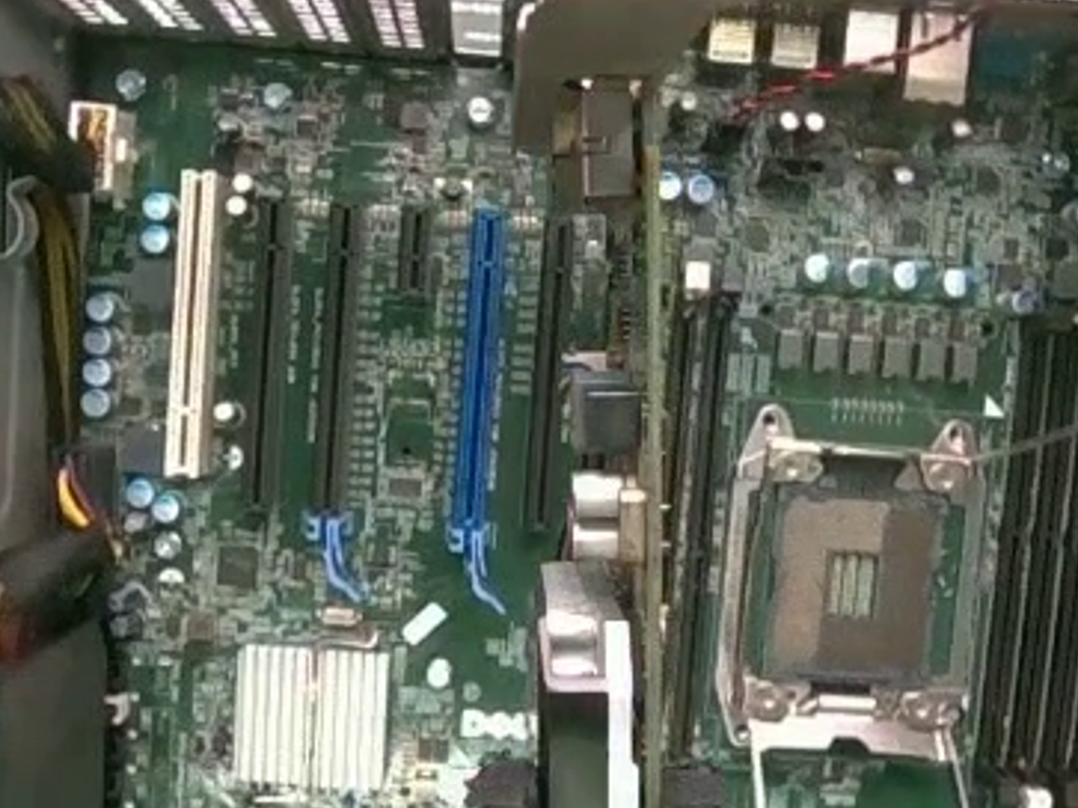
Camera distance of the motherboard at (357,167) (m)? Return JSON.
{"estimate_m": 0.341}
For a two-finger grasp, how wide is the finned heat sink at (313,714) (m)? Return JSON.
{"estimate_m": 0.045}
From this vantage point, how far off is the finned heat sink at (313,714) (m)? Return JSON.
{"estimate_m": 0.347}
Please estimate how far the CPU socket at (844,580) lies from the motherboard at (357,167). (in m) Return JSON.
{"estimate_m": 0.190}
